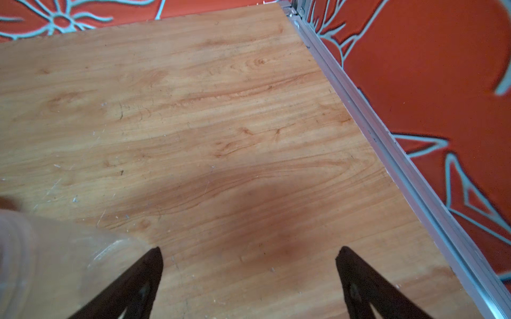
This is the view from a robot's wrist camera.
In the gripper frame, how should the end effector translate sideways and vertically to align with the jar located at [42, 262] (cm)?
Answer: left 18.5 cm / down 6.2 cm
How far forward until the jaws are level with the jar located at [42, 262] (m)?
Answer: 0.038 m
